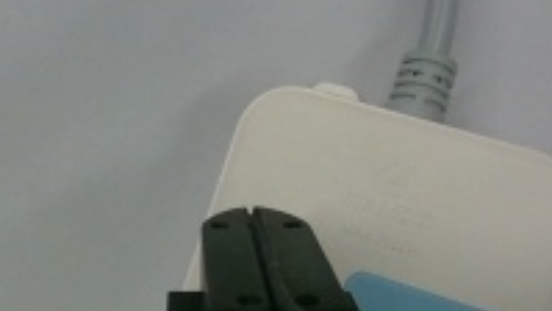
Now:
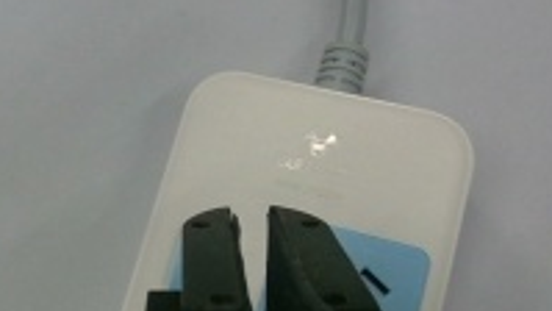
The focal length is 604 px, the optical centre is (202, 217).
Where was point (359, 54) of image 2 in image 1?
[445, 66]
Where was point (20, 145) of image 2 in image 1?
[41, 145]
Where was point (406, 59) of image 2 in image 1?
[495, 66]
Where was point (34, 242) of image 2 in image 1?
[55, 258]
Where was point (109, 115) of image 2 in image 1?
[142, 114]
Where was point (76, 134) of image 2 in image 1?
[104, 135]
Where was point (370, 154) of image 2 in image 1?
[458, 201]
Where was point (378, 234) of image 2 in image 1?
[462, 300]
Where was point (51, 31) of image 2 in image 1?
[76, 10]
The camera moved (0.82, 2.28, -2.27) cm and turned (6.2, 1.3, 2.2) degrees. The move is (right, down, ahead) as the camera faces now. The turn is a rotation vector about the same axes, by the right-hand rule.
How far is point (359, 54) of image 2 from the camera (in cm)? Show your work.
In image 1: (445, 66)
Lens distortion: small
Without the rotation = (445, 66) rotated by (-6.2, -1.3, -2.2) degrees = (420, 126)
Shift in y = 126 - 54 = 72 px
Pixels from centre = 126 - 217 = -91 px
Depth = (focal length · move down - pixels from centre · move ahead) / shift = (604 · 2.28 - (-91) · (-2.27)) / 72 = (1377.12 - 206.57) / 72 = 1170.55 / 72 = 16.3 cm
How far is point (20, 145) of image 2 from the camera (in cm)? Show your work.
In image 1: (41, 145)
Lens distortion: small
Without the rotation = (41, 145) rotated by (-6.2, -1.3, -2.2) degrees = (26, 217)
Shift in y = 217 - 145 = 72 px
Pixels from centre = 217 - 217 = 0 px
Depth = (focal length · move down - pixels from centre · move ahead) / shift = (604 · 2.28 - 0 · (-2.27)) / 72 = (1377.12 - 0) / 72 = 1377.12 / 72 = 19.1 cm
